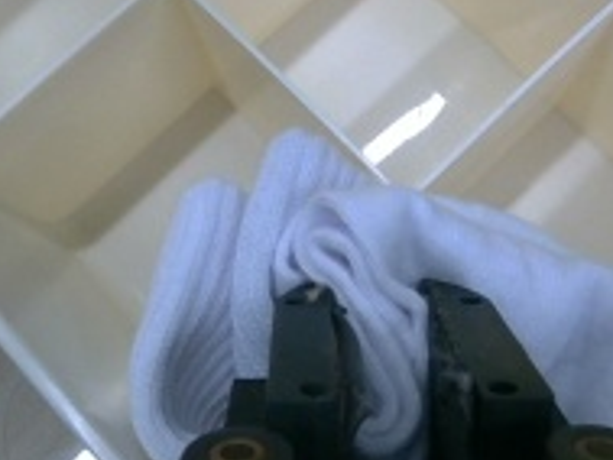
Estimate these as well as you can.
Input: Depth of the spot at [47, 455] from the viewer?
Output: 6.4 inches.
Input: Which of the two, the spot at [14, 63] or the spot at [118, 14], is further from the camera?
Output: The spot at [14, 63].
Input: Depth reading at the spot at [468, 134]?
Output: 7.0 inches.
